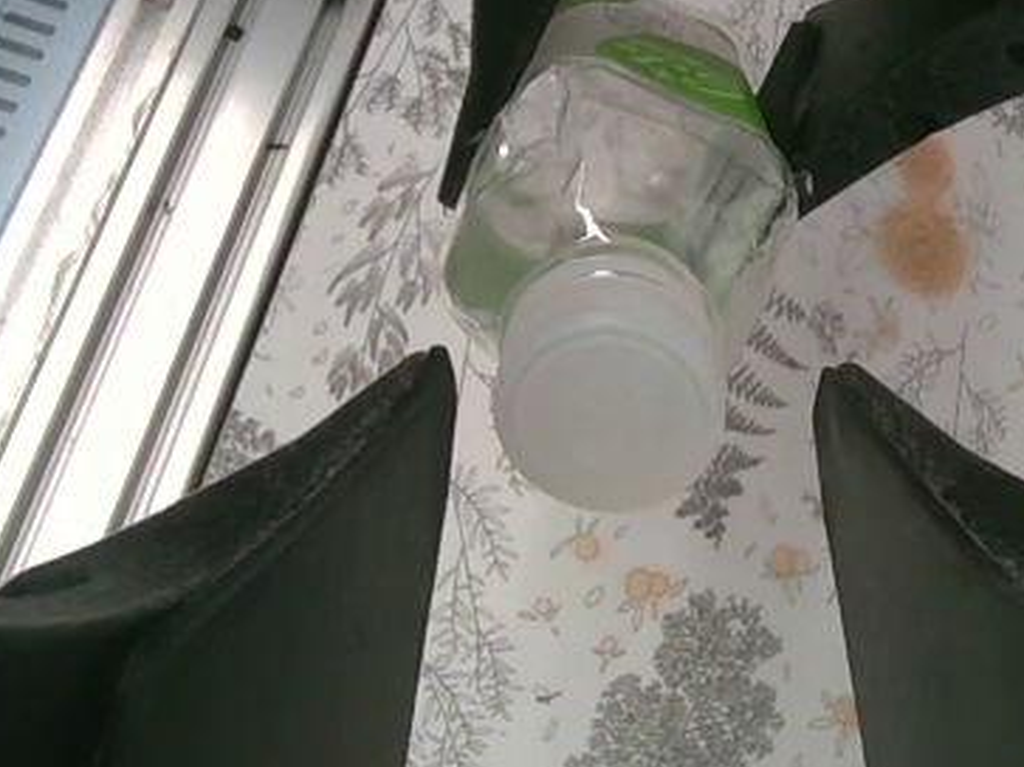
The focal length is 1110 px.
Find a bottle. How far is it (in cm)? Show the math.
Location: (630, 204)
Edges: (464, 198), (763, 299)
Size in the image = √((763 − 464)² + (299 − 198)²) = 316 px
Physical size ≈ 5.5 cm
Distance = focal length × physical size ÷ size in the image = 1110 × 5.5 ÷ 316 = 19.3 cm
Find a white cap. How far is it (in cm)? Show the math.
Location: (613, 387)
Edges: (609, 249), (609, 508)
Size in the image = 508 − 249 = 259 px
Physical size ≈ 3.6 cm
Distance = focal length × physical size ÷ size in the image = 1110 × 3.6 ÷ 259 = 15.4 cm
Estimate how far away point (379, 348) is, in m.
0.41
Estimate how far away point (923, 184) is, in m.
0.51
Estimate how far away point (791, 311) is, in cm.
46.9
